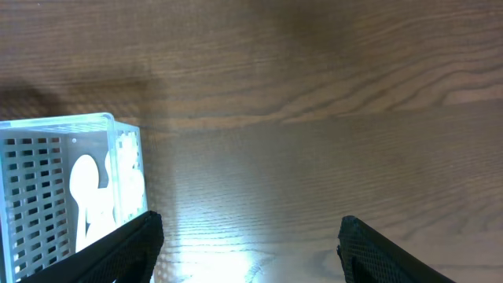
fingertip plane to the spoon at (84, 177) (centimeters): 22
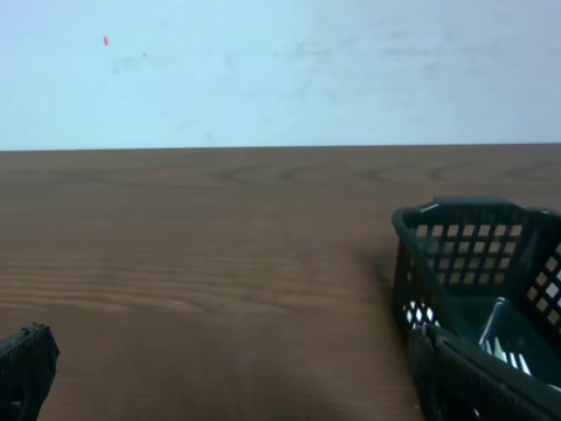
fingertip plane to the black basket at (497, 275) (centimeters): 18
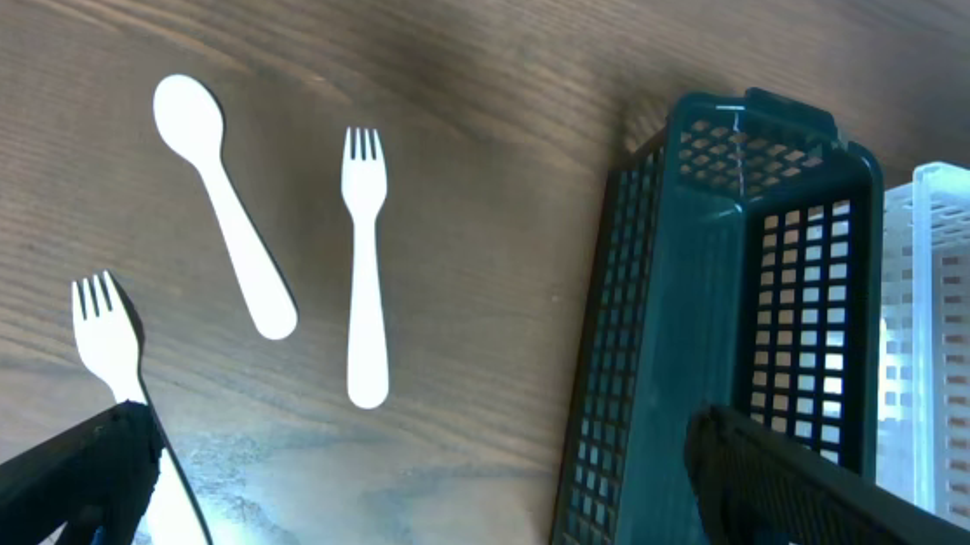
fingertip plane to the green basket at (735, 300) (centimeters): 24
